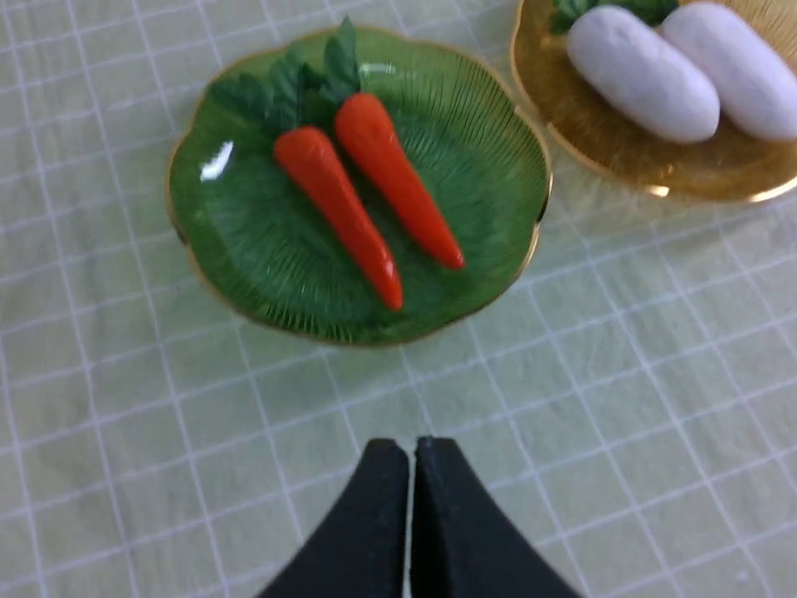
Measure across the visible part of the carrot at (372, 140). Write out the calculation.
Real span ≈ 16.5 cm
Endpoints: (326, 44), (427, 253)
Span in the image = √((427 - 326)² + (253 - 44)²) = 232 px
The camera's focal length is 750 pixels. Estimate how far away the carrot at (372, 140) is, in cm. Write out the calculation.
Distance = focal length × real span / span in the image = 750 × 16.5 / 232 = 53.3 cm
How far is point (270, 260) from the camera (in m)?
0.51
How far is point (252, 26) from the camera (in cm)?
58.7
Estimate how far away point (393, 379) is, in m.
0.48
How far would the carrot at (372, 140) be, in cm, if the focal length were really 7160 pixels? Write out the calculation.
Distance = focal length × real span / span in the image = 7160 × 16.5 / 232 = 509.2 cm
